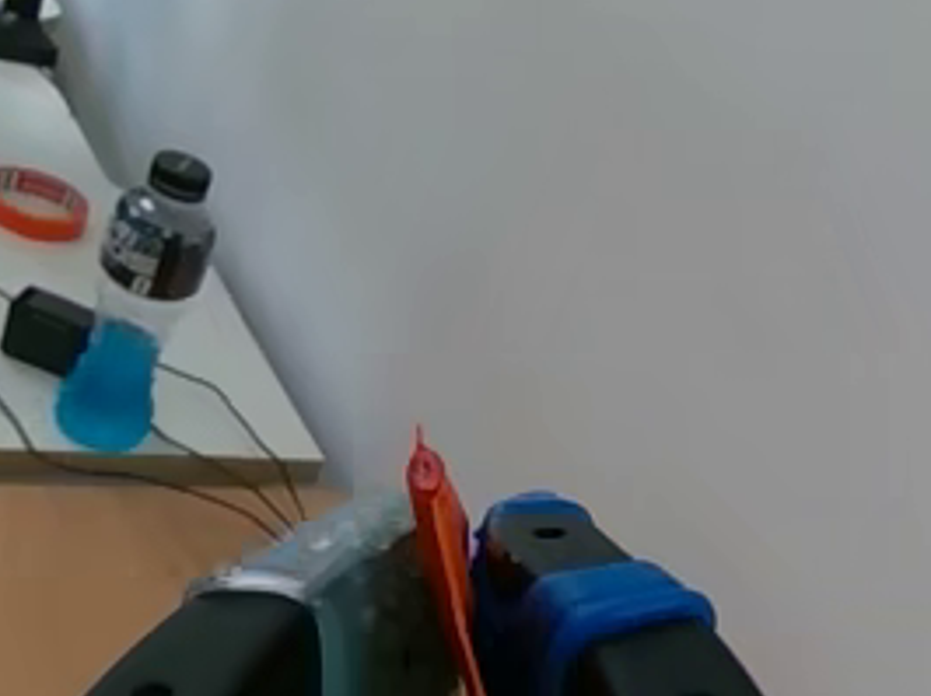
Input: Ranked by vertical place in the image, with rank 1 nearest the top edge, which of the blue liquid or the small blue bottle at column 162, row 239 has the higher-numbered rank? Answer in JSON.
Output: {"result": "the blue liquid"}
Input: If the photo were mistakenly rotated 180 degrees and then flipped left-to-right, which side of centre would the small blue bottle at column 162, row 239 be on, left or right? Answer in JSON.
Output: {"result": "left"}
